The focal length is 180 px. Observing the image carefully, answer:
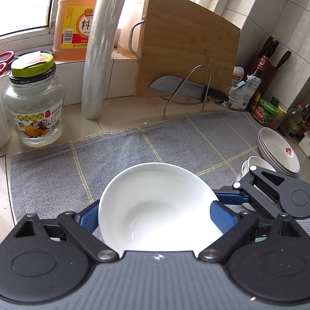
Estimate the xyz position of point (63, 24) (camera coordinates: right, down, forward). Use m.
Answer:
(-0.173, -0.246, 0.234)

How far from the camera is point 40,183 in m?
0.23

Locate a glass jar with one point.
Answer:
(33, 112)

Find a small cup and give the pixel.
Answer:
(249,164)

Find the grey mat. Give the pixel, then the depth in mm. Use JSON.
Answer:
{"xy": [185, 140], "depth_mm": 392}

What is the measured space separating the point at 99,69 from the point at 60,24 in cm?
13.5

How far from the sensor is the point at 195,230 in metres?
0.15

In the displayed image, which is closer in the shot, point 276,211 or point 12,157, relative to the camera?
point 276,211

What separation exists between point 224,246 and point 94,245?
54mm

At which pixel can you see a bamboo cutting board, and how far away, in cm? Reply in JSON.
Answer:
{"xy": [185, 52], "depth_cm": 35.9}

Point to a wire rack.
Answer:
(176, 92)

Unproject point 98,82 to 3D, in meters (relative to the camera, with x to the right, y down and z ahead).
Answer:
(-0.105, -0.135, 0.299)

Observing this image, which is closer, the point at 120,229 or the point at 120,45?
the point at 120,229

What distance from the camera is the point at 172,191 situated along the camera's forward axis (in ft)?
0.56

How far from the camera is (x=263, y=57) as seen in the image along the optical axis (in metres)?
0.50

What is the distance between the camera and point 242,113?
592 millimetres

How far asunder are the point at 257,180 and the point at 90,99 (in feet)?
1.02

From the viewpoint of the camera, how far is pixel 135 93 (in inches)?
13.88

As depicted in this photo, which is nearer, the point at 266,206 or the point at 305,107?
the point at 266,206

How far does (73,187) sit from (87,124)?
0.487 ft

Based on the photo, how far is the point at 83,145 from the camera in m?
0.30

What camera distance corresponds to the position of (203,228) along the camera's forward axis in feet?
0.47
